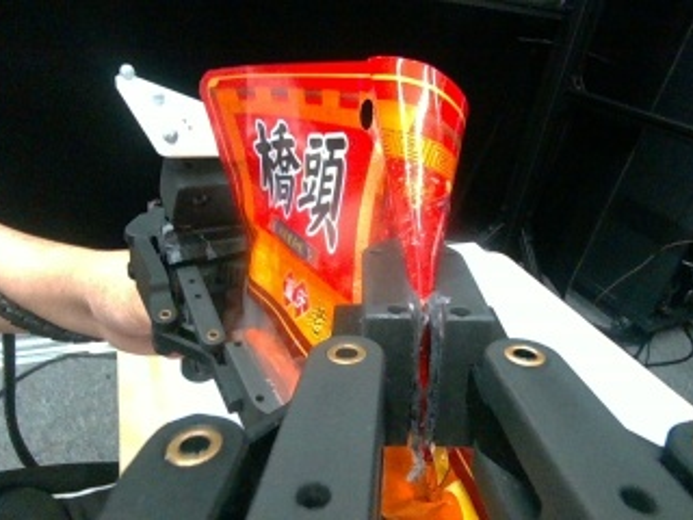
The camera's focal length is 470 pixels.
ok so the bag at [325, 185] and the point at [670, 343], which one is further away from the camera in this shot the point at [670, 343]
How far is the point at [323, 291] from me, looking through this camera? approximately 0.143 metres
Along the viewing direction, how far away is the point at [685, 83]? approximately 1.334 metres
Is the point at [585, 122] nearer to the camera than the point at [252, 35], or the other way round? the point at [252, 35]
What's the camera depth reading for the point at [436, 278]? approximately 0.092 metres
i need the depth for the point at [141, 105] approximately 0.204 metres
